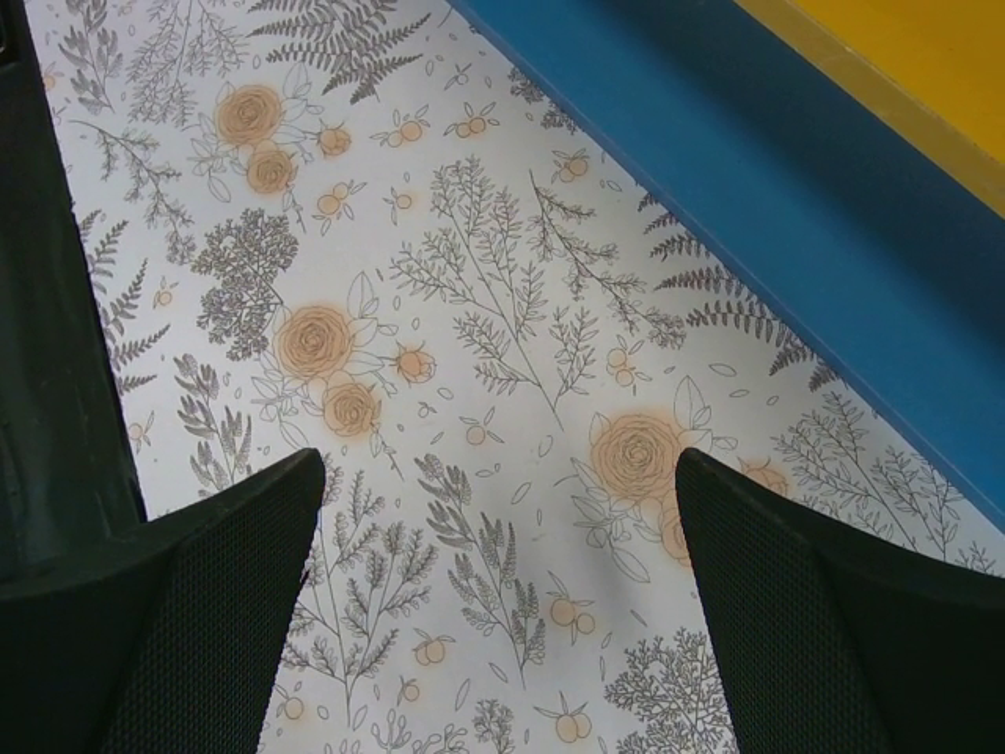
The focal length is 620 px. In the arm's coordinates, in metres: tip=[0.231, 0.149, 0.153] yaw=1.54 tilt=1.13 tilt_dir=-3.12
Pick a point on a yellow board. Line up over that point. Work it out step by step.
Yellow board: pixel (922, 62)
Where the gripper would land: (532, 504)
Offset right in the image ≈ 0.111 m
Offset up in the image ≈ 0.103 m
Image right, in the arm's axes = (cos(yaw), sin(yaw)) = (cos(1.54), sin(1.54)) = (0.031, 1.000)
Image up, in the arm's axes = (-sin(yaw), cos(yaw)) = (-1.000, 0.031)
Move = offset right × image right + offset up × image up = 0.111 × (0.031, 1.000) + 0.103 × (-1.000, 0.031) = (-0.100, 0.114) m
New position = tip + move = (0.231, 0.149) + (-0.100, 0.114) = (0.131, 0.263) m
Length of the move = √((-0.100)² + 0.114²) = 0.152 m
Lined up to begin with (within 0.02 m)? 0.152 ≥ 0.02, so no
